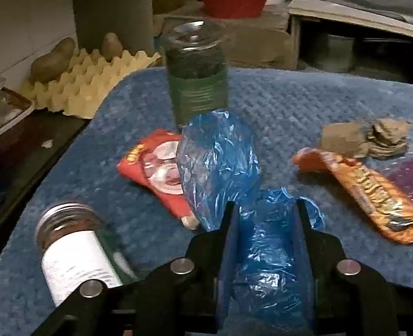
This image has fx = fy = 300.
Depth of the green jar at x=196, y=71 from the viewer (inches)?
Approx. 9.2 in.
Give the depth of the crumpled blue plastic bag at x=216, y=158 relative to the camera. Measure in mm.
Approx. 152 mm.
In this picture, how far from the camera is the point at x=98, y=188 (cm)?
Approx. 27.6 cm.
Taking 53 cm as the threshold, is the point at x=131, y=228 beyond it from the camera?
No.
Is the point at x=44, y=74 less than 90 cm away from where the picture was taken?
Yes.
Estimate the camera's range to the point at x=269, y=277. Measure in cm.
Approx. 11.1 cm.
